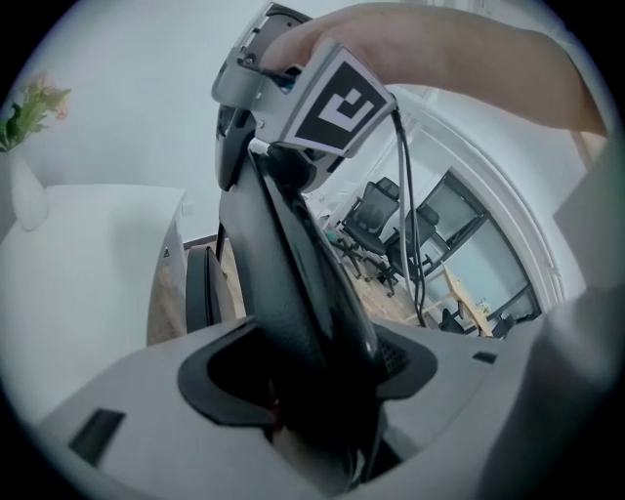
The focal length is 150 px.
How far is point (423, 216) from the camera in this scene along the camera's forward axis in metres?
1.671

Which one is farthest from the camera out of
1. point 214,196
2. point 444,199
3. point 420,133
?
point 444,199

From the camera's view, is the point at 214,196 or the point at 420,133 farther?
the point at 420,133

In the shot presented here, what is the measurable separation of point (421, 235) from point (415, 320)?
4.022 ft

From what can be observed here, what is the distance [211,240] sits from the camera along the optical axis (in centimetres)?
110.0

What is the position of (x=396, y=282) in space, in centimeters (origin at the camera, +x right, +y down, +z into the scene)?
(132.8, 53.9, 206.5)

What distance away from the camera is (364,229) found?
6.144 ft

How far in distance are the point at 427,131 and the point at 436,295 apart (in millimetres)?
2696

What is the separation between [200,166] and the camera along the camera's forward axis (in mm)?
655

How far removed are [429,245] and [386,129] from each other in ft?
6.297

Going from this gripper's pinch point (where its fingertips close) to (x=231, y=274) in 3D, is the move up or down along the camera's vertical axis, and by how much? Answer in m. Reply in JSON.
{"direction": "down", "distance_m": 0.152}

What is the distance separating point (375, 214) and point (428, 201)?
104.8 cm

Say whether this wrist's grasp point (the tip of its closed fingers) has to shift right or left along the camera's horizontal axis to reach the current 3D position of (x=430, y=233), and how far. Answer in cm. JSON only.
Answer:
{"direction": "right", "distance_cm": 164.0}

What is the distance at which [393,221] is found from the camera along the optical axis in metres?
1.974

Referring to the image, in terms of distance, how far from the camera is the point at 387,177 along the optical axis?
1.766 meters

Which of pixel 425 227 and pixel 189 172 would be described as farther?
pixel 425 227

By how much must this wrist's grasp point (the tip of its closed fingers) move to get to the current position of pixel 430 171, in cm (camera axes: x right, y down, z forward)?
(161.4, -110.4, 144.1)

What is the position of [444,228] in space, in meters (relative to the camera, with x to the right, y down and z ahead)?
(2.168, -0.327, 1.898)

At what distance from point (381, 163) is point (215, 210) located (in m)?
2.027

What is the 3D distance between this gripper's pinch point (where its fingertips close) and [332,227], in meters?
2.310

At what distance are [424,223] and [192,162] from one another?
2.431 metres

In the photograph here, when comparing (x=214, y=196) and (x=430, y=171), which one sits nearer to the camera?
(x=214, y=196)

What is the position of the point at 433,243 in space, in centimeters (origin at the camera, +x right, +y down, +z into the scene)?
(201.4, -7.4, 202.9)

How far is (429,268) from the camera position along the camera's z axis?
6.483 ft

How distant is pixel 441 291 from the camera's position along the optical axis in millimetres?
2094

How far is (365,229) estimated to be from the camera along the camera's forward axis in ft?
6.142

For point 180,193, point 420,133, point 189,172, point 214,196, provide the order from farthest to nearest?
point 420,133 → point 214,196 → point 189,172 → point 180,193
